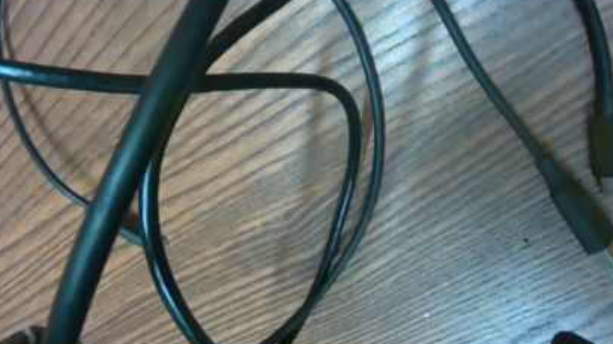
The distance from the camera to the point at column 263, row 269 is 22.9 cm.
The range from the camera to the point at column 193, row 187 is 23.1 cm.
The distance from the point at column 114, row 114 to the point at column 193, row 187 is 5.2 cm.
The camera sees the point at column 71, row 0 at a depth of 22.8 cm.
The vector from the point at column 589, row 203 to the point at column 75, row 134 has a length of 23.2 cm.
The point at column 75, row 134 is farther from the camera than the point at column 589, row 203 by 6.7 cm.
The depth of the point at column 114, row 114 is 23.5 cm.
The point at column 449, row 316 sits 20.6 cm from the camera.
